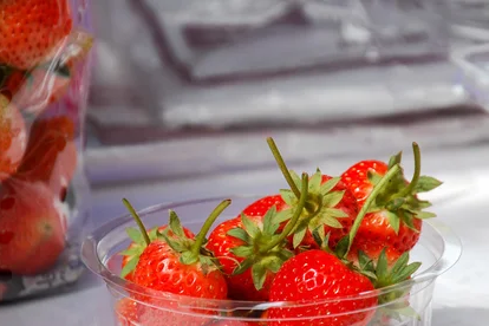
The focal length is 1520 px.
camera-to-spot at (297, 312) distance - 54 cm
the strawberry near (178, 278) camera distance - 55 cm
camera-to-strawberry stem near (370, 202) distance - 57 cm
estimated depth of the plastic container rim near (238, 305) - 54 cm
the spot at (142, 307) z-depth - 57 cm
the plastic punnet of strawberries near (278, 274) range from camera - 55 cm
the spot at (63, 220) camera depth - 68 cm
